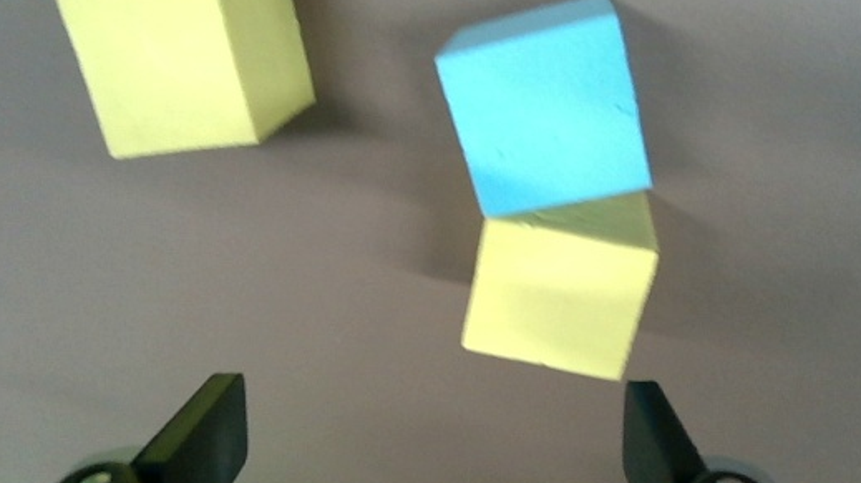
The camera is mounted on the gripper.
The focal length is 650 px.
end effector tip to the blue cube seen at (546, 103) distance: 100 millimeters
